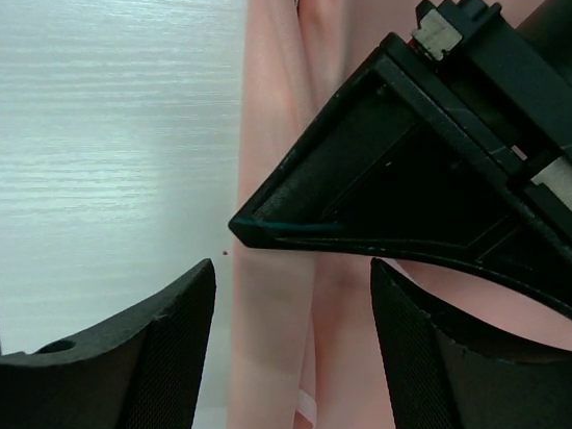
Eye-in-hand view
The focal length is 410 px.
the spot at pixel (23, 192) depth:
0.15 m
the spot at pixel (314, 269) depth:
0.17 m
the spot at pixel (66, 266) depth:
0.16 m
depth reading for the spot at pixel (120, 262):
0.17 m
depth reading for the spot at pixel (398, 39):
0.10 m
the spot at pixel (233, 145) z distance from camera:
0.16 m
